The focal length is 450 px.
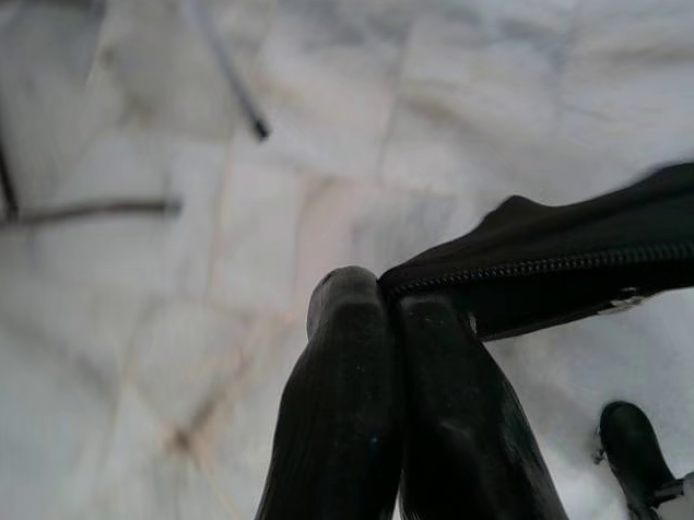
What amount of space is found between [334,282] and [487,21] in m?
0.883

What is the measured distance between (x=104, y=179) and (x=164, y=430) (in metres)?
0.454

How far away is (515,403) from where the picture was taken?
2.41 inches

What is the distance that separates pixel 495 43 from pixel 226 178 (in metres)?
0.543

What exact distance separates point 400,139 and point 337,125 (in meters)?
0.115

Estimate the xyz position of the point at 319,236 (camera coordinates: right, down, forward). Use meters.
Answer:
(-0.045, -0.039, 0.735)

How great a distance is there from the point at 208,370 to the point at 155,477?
0.593ft

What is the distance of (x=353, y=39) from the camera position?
81.0cm

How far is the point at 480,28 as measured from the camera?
31.44 inches

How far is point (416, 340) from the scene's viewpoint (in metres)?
0.066

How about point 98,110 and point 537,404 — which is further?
point 98,110

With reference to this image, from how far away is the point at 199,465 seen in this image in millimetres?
686

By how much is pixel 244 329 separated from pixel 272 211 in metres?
0.203

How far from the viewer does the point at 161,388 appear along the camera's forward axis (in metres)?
0.720

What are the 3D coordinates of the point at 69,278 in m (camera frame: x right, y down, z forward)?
(-0.496, 0.032, 0.790)

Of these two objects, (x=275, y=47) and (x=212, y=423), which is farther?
(x=275, y=47)

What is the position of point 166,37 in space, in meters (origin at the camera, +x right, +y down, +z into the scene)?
(-0.340, -0.420, 0.829)

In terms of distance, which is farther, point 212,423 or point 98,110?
point 98,110

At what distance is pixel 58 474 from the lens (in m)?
0.726

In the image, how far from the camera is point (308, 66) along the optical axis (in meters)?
0.805

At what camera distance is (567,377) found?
2.155 ft
